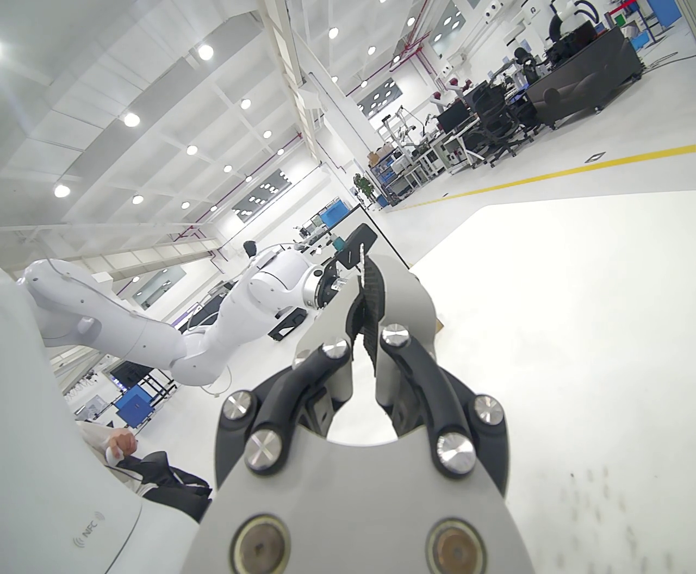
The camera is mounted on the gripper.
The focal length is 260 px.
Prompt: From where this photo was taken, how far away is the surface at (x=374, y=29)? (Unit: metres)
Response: ~4.7 m

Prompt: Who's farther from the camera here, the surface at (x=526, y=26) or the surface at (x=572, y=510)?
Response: the surface at (x=526, y=26)

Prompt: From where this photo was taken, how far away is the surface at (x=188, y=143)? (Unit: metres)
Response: ~4.0 m

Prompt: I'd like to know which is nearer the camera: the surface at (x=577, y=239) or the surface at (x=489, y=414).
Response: the surface at (x=489, y=414)

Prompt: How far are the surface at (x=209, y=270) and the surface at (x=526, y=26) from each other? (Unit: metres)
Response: ~6.5 m

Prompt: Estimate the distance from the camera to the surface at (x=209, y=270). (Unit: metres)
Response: ~5.7 m

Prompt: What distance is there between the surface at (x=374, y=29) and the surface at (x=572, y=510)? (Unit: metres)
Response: ~6.6 m

